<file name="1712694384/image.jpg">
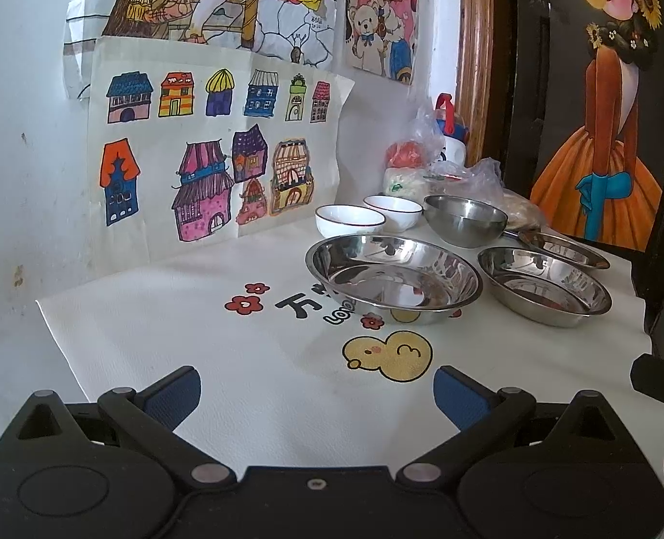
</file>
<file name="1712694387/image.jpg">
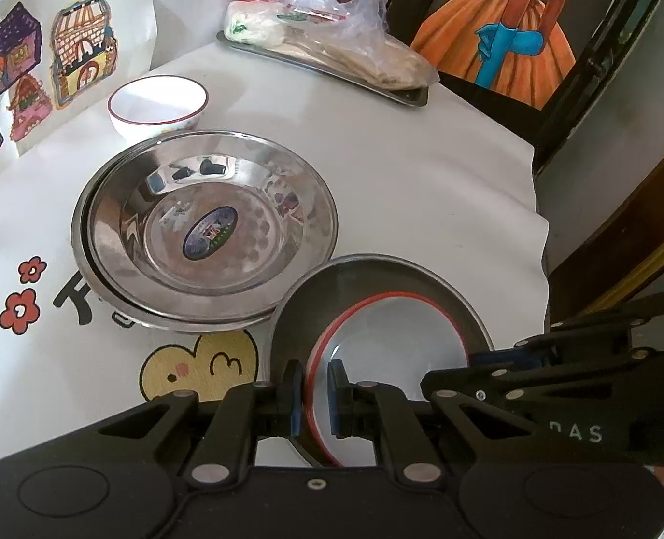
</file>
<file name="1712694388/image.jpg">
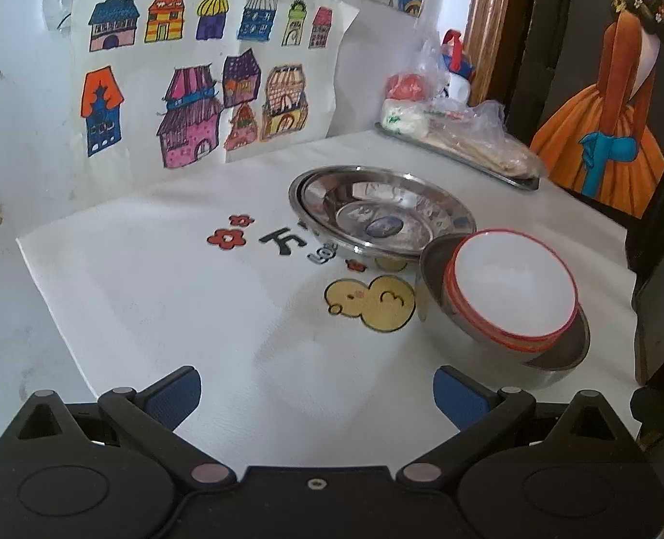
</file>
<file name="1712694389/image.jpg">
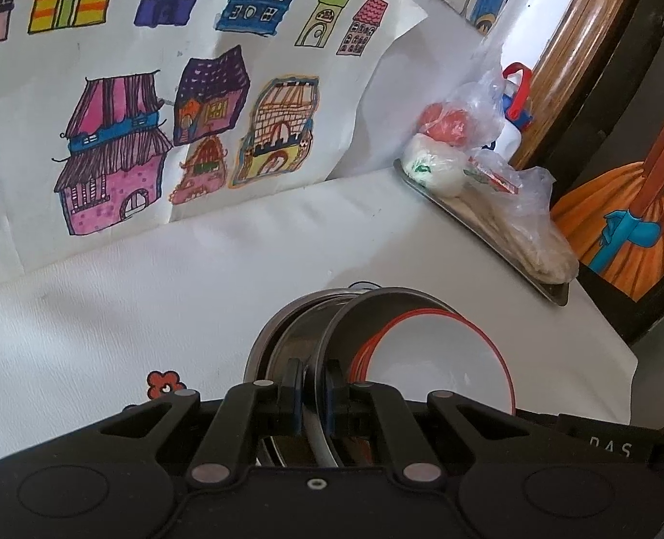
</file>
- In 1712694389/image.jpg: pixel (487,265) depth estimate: 41 cm.
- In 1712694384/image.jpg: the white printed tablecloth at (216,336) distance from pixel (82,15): 33 cm.
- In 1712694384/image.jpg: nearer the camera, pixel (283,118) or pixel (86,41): Pixel (86,41).
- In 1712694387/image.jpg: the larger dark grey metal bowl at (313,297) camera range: 17 cm.
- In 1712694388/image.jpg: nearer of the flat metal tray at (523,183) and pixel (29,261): Pixel (29,261).
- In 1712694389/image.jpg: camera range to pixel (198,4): 15 cm.
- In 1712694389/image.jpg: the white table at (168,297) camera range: 22 cm.
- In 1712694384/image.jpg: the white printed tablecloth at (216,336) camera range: 29 cm.
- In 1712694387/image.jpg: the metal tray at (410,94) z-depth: 45 cm.
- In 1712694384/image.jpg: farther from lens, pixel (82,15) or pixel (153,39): Pixel (153,39).
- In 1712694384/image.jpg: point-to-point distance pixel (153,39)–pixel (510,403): 40 cm.
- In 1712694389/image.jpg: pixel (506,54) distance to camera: 49 cm.
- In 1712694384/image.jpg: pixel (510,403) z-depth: 8 cm.
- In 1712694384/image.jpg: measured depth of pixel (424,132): 67 cm.
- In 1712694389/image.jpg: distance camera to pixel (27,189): 15 cm.
